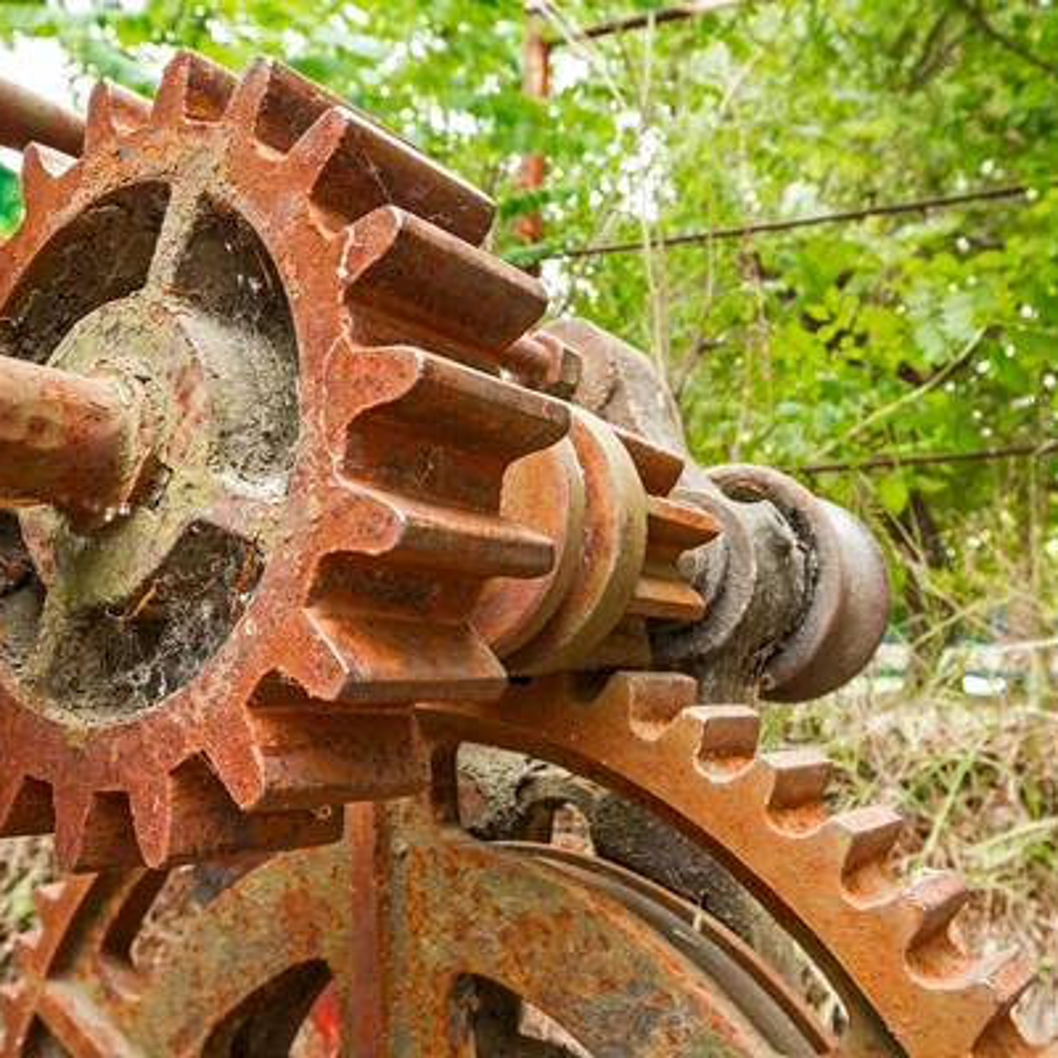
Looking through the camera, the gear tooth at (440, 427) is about 61.0 centimeters away.
